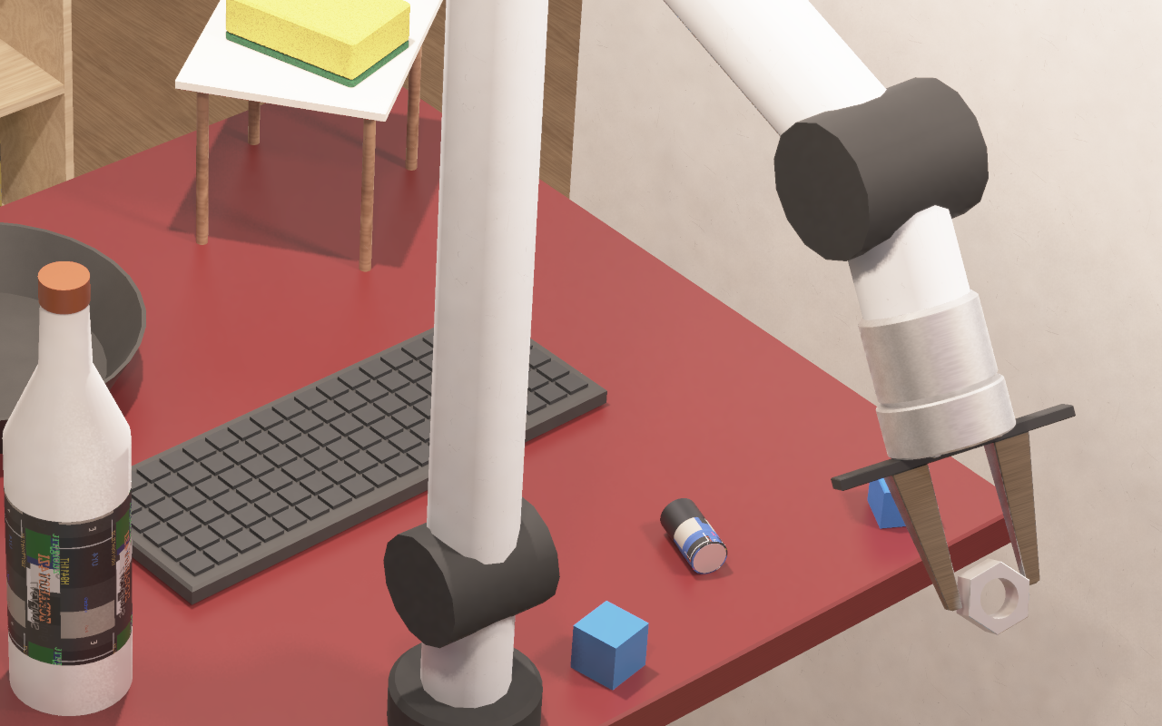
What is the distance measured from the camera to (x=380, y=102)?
2899 mm

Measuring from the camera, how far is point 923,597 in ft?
10.832

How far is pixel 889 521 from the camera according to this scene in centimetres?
276.6

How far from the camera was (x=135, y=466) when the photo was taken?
275.6cm

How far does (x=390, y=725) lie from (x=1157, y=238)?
721 millimetres

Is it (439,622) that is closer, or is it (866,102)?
(866,102)

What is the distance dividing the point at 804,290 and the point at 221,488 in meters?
0.696

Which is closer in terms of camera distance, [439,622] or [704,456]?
[439,622]

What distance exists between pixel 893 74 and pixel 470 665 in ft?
2.518

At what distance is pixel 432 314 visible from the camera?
2.944m

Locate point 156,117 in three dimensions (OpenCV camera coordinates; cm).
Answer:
(-49.3, -28.5, 486.0)

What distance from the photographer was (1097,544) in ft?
10.228

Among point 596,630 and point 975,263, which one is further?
point 975,263

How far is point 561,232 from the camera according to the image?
3.038m

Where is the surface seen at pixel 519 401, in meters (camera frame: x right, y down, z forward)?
(-0.036, 0.022, 2.426)

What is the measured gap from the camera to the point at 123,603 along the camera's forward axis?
254.4 cm

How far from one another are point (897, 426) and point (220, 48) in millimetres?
999
